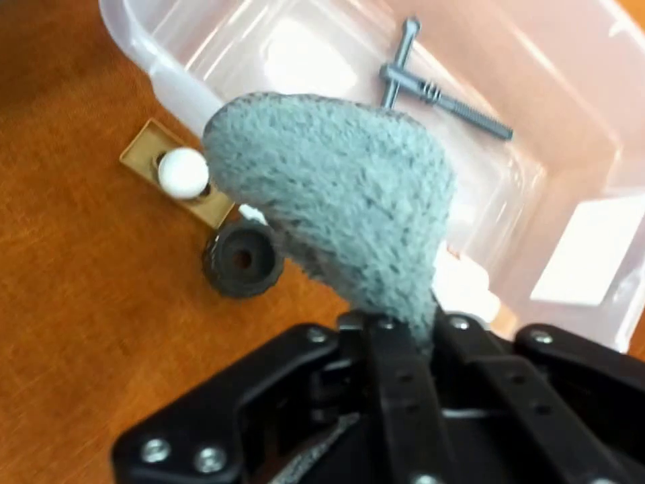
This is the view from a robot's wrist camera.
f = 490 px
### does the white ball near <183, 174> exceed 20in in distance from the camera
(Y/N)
N

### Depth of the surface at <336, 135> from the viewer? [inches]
5.5in

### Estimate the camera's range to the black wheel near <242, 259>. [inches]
14.4in

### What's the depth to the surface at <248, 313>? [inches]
14.7in

